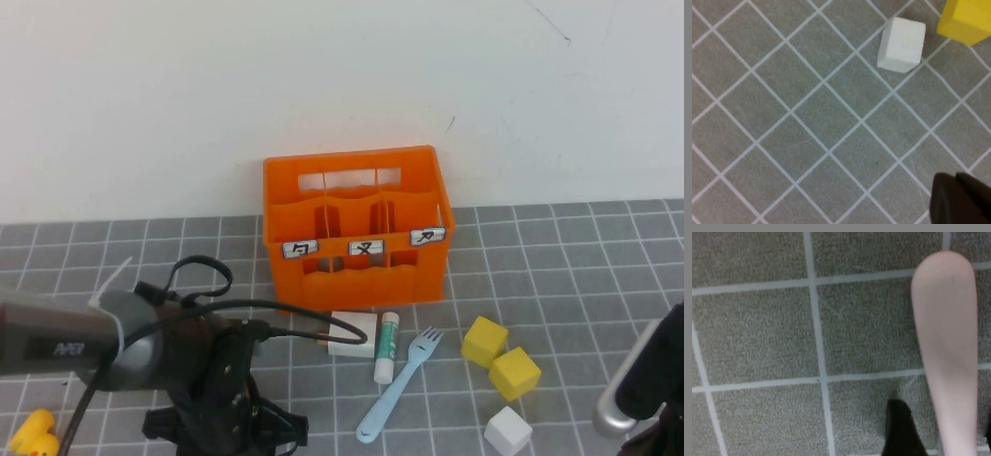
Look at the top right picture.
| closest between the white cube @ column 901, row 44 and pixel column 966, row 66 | the white cube @ column 901, row 44 |
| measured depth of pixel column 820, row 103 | 243 mm |
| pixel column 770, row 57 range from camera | 242 mm |
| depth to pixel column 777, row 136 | 240 mm |
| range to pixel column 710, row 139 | 236 mm |
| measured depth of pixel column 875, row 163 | 244 mm |
